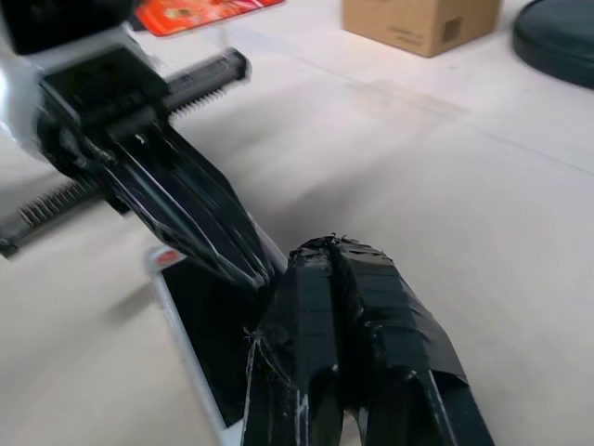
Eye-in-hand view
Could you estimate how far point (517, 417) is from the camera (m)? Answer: Somewhere near 0.121 m.
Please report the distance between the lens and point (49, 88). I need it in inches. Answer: The depth is 4.6 in.
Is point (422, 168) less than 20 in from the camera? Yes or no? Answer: yes
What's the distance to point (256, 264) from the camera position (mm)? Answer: It's roughly 115 mm from the lens.
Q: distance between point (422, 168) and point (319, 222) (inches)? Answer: Straight line: 3.0 in.
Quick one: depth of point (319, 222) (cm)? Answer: Its depth is about 20.0 cm.
